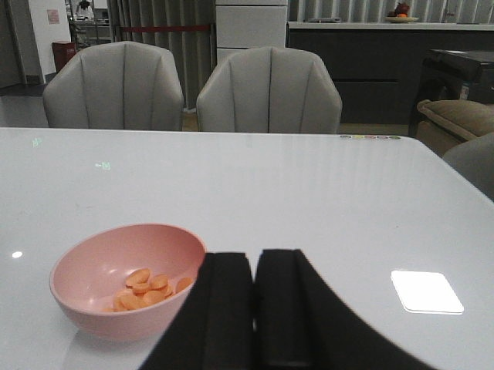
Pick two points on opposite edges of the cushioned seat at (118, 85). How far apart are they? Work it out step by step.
Actual span ≈ 41.7 cm
Endpoints: (48, 84), (180, 86)
Apparent span = sqrt((180 - 48)^2 + (86 - 84)^2) = 132 px
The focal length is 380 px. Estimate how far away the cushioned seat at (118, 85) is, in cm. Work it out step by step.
Distance from the camera = focal length * actual span / apparent span = 380 * 41.7 / 132 = 120.0 cm
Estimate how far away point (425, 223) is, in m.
0.525
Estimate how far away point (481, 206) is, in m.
0.576
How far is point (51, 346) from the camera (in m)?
0.330
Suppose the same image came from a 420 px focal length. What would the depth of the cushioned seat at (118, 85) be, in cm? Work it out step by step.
Distance from the camera = focal length * actual span / apparent span = 420 * 41.7 / 132 = 132.7 cm
